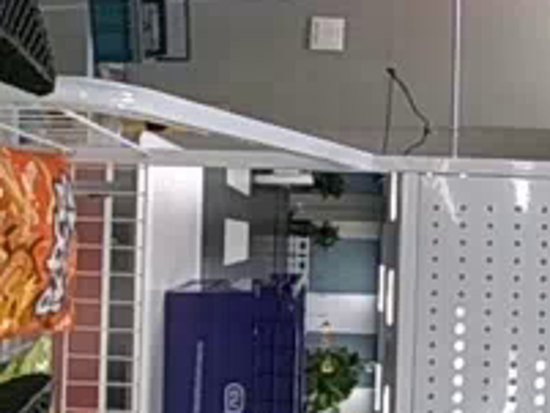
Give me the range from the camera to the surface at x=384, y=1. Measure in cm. 226 centimeters, roughly.
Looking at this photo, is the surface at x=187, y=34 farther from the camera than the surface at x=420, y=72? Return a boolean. False
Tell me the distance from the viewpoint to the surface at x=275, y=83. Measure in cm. It's roughly 230 centimeters from the lens.
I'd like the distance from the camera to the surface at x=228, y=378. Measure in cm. 140 centimeters.
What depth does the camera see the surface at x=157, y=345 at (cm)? The surface at x=157, y=345 sits about 139 centimeters away.
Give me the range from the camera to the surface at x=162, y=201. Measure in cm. It's 143 centimeters away.
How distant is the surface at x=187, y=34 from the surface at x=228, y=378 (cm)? Around 111 centimeters, point to point.
